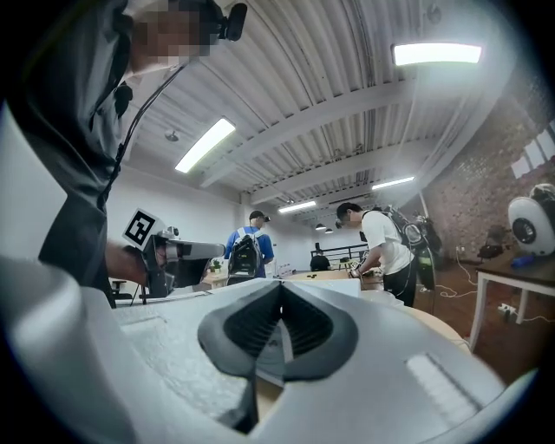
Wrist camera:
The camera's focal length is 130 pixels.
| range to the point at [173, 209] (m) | 2.12 |
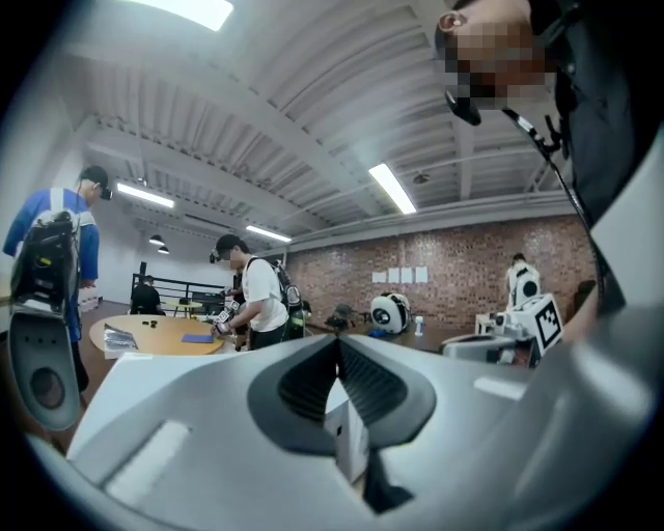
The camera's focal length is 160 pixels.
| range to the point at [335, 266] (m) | 3.96 |
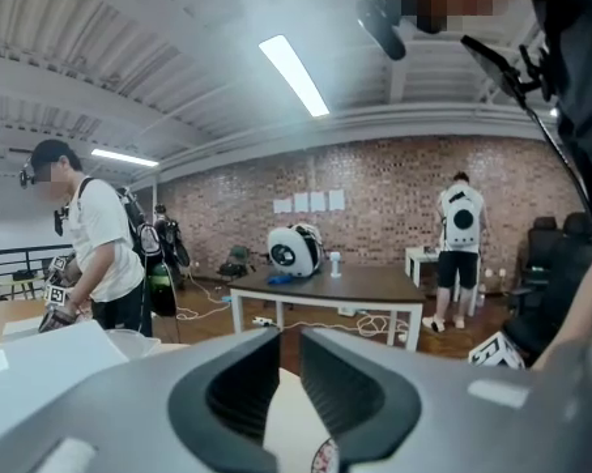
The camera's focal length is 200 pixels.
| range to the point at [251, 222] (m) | 3.31 |
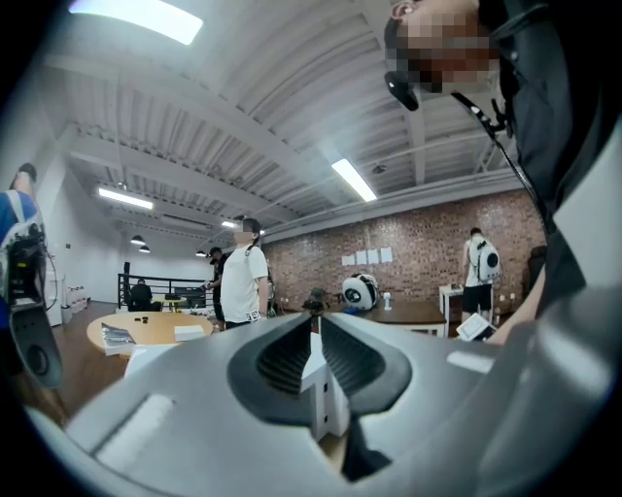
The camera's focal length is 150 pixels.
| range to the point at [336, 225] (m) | 3.61 |
